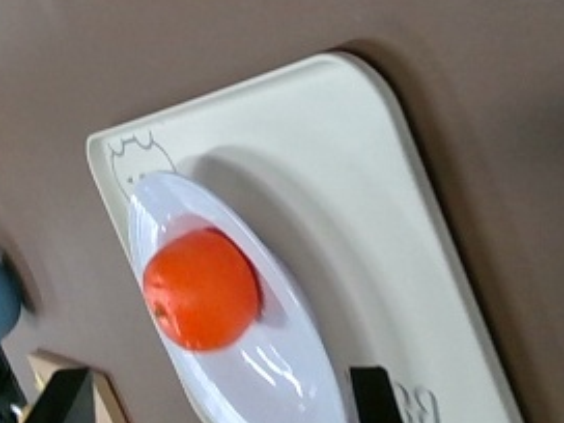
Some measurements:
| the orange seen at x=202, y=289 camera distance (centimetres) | 47.9 |
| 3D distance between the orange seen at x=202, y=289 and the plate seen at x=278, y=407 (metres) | 0.134 |
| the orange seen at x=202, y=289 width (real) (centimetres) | 6.9 |
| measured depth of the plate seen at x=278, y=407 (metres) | 0.556 |
